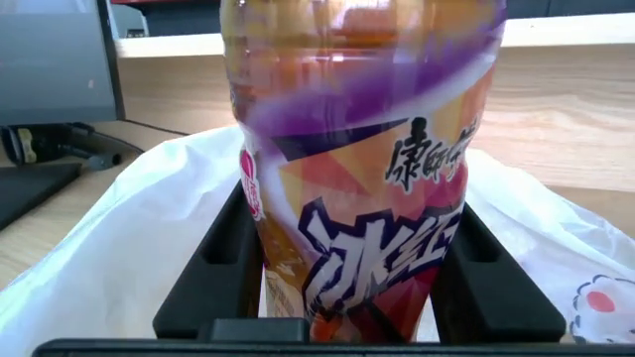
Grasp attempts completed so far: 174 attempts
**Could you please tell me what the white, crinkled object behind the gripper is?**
A plastic bag

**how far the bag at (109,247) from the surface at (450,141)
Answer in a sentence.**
The segment joining the bag at (109,247) and the surface at (450,141) has a length of 10.9 cm.

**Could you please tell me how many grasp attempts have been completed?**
So far, 174 grasp attempts have been completed.

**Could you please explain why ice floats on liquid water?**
Ice floats because it is less dense than liquid water.

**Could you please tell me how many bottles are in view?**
One bottle

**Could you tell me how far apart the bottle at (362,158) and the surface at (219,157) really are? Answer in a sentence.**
Going straight from the bottle at (362,158) to the surface at (219,157) covers 10.2 cm.

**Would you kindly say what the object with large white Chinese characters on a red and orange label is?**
A bottled drink

